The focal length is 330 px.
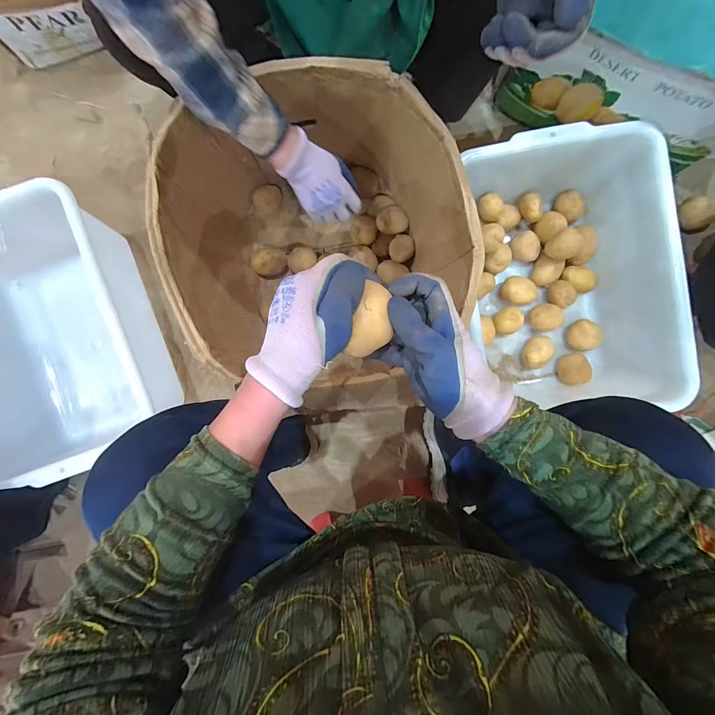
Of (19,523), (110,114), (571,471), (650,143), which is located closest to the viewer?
(571,471)

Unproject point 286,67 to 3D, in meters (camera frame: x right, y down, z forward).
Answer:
(-0.093, -0.383, 0.434)

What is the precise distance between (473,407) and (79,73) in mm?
1042

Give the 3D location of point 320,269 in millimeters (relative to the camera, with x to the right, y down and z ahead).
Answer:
(-31, -73, 273)

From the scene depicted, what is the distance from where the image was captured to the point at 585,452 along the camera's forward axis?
0.844 ft

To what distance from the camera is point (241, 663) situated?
0.210m

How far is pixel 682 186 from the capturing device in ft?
2.404

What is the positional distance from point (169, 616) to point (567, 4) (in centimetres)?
55.1

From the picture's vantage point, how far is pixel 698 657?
18.7 cm

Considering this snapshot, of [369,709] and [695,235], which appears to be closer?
[369,709]

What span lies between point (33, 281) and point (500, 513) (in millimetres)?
1125

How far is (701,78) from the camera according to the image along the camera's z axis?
502mm

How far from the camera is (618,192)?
64.1 centimetres

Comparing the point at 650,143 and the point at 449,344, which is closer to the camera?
the point at 449,344

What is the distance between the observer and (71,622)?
20.8 centimetres

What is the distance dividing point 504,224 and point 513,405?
0.592 meters

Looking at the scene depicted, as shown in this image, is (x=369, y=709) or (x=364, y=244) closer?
(x=369, y=709)

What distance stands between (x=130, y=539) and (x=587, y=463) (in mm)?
344

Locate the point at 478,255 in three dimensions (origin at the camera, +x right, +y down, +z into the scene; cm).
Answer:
(16.9, -14.1, 45.7)

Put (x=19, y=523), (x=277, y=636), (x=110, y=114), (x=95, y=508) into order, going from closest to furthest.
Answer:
(x=277, y=636), (x=95, y=508), (x=19, y=523), (x=110, y=114)

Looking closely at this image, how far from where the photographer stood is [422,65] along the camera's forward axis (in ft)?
2.026

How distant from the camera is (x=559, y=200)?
2.379ft

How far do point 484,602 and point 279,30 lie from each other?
2.617 feet
